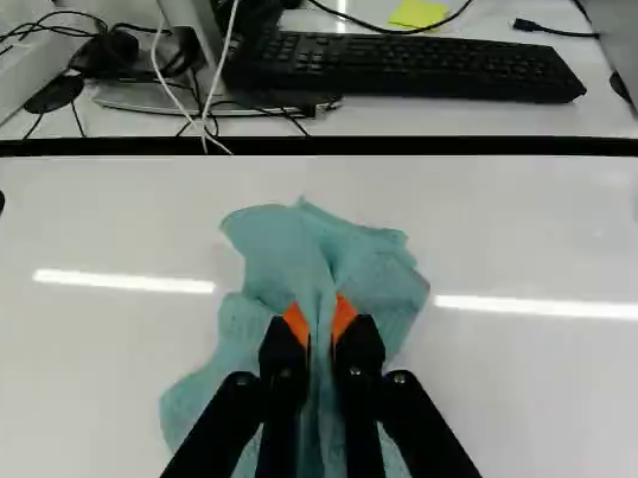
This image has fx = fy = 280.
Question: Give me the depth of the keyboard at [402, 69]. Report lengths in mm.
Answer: Around 361mm

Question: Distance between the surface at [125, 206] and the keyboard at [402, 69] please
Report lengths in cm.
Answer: Around 36.2cm

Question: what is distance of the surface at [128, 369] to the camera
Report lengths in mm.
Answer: Around 222mm

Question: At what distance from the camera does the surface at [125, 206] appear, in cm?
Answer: Around 31.1cm

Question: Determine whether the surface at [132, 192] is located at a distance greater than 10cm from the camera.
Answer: Yep

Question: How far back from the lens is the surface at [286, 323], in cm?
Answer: Around 12.8cm

